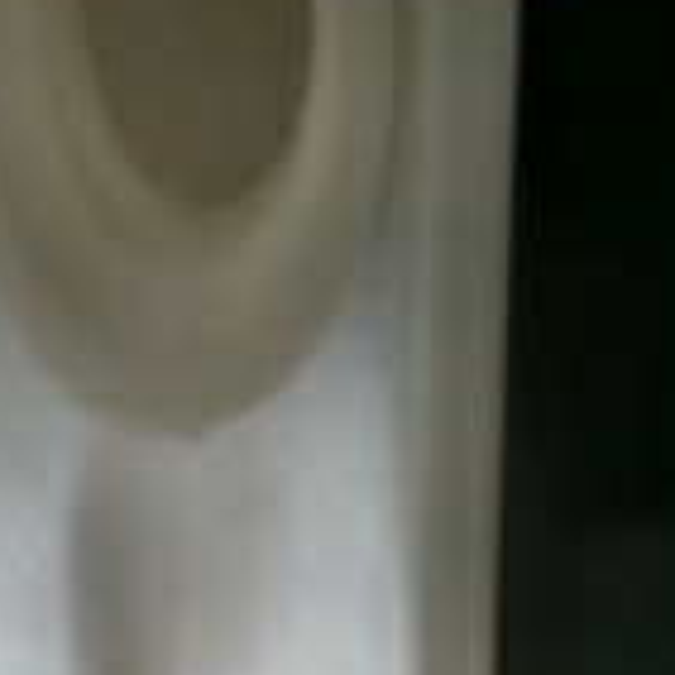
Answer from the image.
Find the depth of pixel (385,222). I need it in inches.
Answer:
3.4 inches.
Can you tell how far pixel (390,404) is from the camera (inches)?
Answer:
3.6 inches.
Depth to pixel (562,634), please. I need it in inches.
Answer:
3.9 inches.
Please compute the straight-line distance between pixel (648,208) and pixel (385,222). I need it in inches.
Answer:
1.2 inches.
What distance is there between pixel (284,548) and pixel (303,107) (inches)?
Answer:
1.2 inches.
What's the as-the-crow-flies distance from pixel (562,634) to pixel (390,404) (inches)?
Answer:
1.2 inches.
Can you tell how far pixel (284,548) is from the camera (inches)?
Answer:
3.7 inches.
